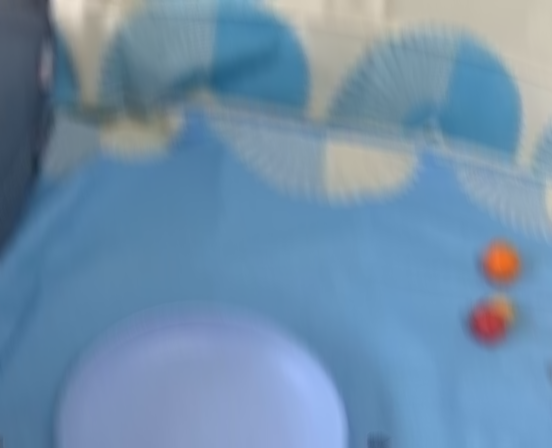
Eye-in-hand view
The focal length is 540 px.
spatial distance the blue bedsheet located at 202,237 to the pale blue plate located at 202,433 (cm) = 20.7
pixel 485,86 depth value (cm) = 64.7
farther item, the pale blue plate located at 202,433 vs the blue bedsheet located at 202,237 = blue bedsheet
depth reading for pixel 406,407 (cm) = 39.3
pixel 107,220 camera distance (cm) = 50.4
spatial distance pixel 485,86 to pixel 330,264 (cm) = 34.4
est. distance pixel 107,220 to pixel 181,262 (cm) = 9.1
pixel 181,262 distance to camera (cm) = 47.7
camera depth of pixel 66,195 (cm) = 50.2
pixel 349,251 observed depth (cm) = 52.1
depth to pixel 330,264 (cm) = 50.4
